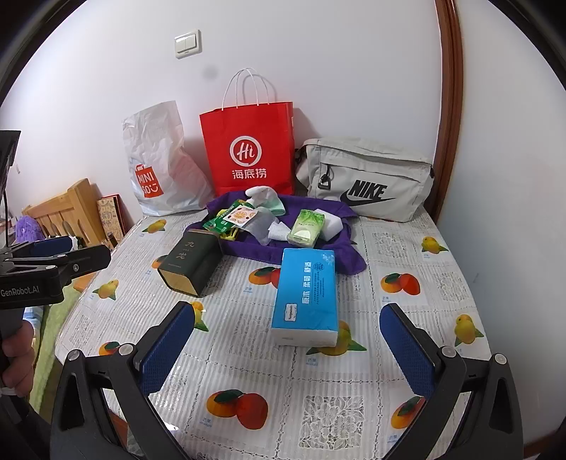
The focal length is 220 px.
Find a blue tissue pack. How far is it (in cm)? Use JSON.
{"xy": [306, 294], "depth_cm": 29.8}
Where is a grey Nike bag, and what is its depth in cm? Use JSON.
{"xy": [368, 177], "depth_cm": 48.4}
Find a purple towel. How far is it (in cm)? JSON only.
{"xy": [351, 259], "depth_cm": 39.3}
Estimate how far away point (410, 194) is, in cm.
47.8
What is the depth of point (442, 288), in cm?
34.6
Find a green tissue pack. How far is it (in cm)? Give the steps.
Pixel: (306, 228)
Edge pixels: (294, 222), (319, 235)
Size in the image = sqrt((319 - 294)^2 + (235 - 222)^2) = 28 px
Physical size ≈ 5.5 cm
Depth = focal length * physical size / size in the image = 220 * 5.5 / 28 = 43.2 cm
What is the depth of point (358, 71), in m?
0.455
